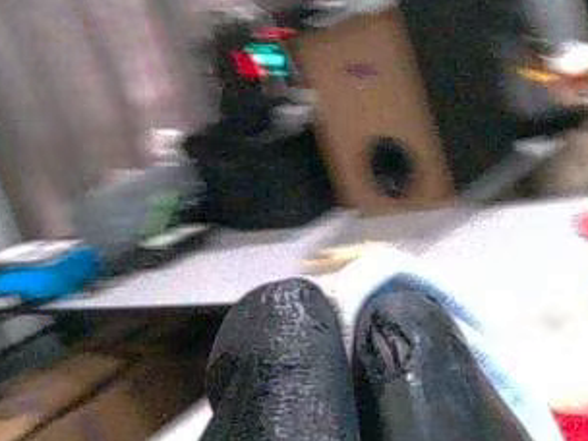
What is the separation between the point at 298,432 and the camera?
63 mm

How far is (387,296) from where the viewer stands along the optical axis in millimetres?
87

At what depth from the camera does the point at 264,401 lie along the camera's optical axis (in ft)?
0.218

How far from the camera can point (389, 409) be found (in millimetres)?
70

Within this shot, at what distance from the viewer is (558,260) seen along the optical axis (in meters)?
0.892

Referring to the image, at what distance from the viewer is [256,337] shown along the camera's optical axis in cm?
7.6

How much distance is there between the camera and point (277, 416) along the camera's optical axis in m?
0.064

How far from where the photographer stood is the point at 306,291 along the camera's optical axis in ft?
0.284

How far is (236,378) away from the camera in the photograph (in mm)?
72

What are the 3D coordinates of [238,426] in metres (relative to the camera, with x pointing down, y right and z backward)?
(0.017, -0.005, -0.065)
